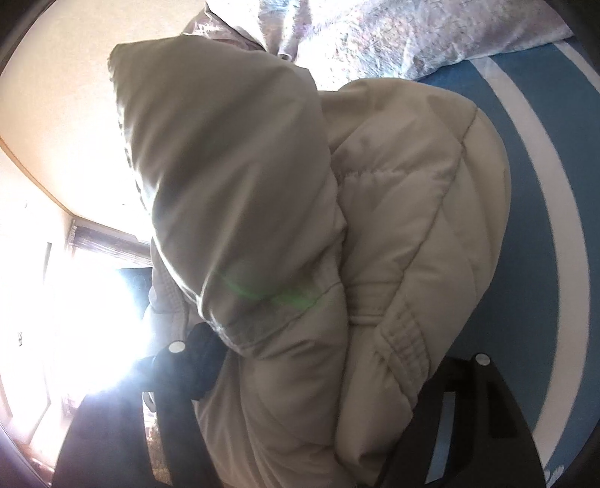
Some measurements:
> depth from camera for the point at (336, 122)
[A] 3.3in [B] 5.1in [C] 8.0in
A
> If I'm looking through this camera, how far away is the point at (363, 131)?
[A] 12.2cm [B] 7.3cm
B
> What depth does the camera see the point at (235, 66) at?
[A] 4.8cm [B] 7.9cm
A
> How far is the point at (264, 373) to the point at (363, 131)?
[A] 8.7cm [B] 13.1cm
A
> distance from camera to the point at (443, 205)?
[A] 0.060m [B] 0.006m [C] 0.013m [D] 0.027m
A
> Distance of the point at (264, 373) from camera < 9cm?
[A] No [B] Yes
B
